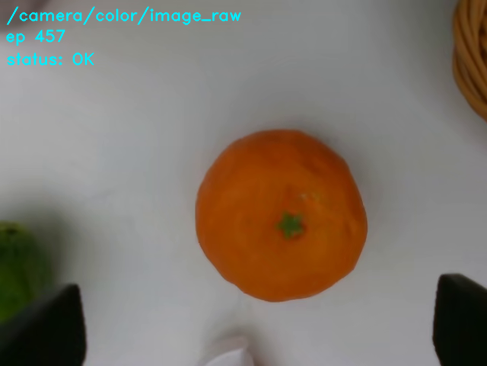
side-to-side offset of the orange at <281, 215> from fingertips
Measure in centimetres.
right by 1.1 centimeters
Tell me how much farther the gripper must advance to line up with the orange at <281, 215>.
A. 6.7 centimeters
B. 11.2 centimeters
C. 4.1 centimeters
A
